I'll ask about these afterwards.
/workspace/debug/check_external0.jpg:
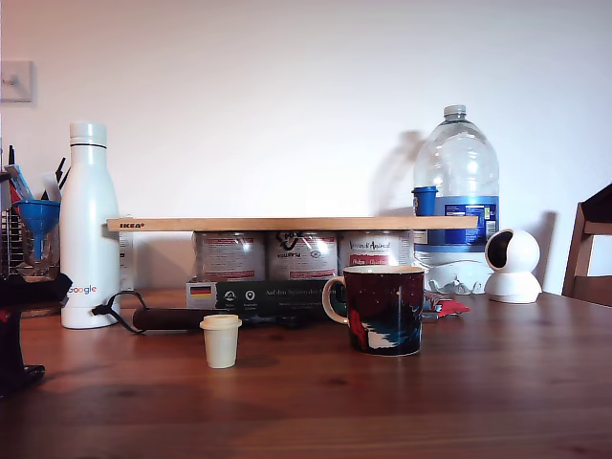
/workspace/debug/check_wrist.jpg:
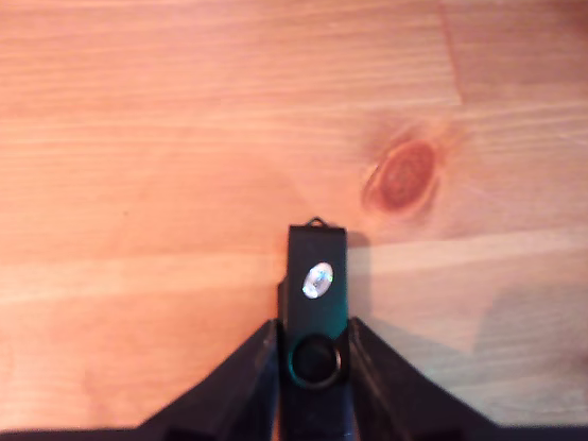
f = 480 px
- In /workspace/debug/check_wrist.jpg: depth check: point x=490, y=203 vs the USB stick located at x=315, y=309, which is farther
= point x=490, y=203
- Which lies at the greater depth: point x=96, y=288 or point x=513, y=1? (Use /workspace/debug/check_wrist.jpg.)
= point x=513, y=1
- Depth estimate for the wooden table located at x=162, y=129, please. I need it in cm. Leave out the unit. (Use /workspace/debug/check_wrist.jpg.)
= 17.2
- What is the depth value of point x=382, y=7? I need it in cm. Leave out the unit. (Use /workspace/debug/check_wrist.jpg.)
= 19.3
